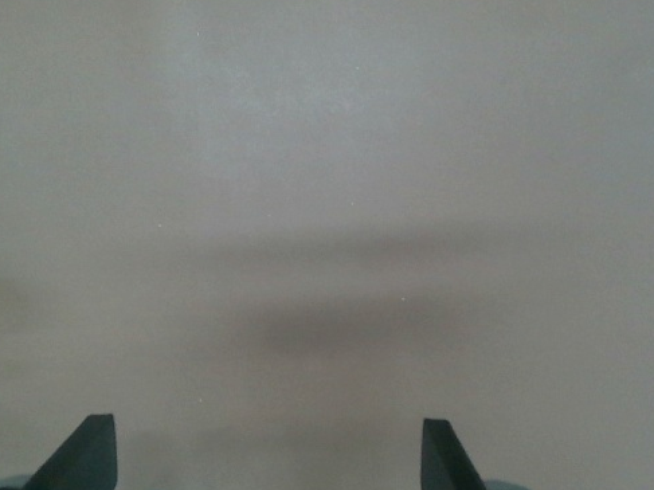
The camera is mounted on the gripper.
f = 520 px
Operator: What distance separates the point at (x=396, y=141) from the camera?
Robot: 54.6 centimetres
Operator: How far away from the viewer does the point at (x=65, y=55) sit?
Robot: 52.3 centimetres
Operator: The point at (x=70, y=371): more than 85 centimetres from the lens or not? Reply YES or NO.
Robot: NO
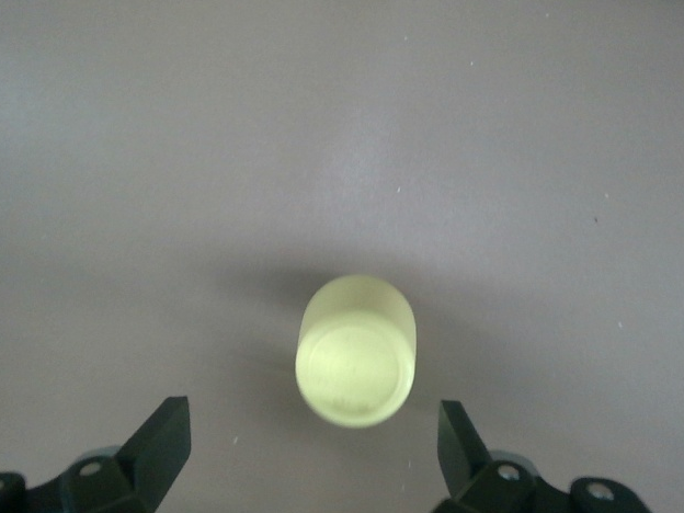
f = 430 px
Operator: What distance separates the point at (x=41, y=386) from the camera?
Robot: 29.8 centimetres
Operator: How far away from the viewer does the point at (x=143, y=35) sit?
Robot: 28.5 centimetres
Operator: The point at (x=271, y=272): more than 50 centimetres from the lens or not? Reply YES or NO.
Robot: NO
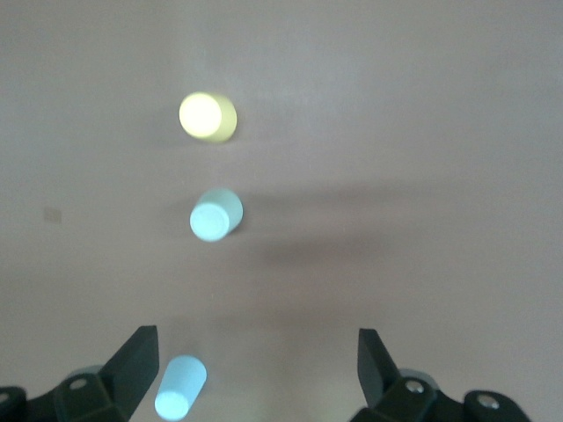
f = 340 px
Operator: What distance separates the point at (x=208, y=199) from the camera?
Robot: 50.5 centimetres
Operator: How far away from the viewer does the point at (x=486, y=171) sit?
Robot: 53.9 centimetres
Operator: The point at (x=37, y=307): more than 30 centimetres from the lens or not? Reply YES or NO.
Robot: YES
